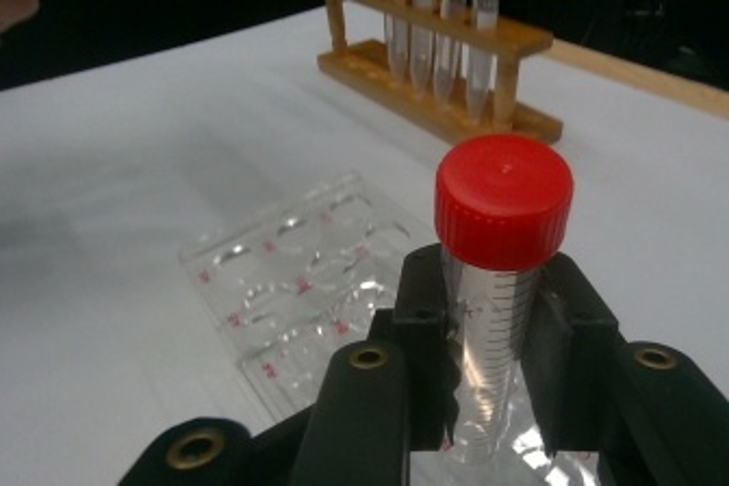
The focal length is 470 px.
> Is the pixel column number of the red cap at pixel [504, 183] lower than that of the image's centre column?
no
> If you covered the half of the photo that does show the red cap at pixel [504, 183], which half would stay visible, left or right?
left
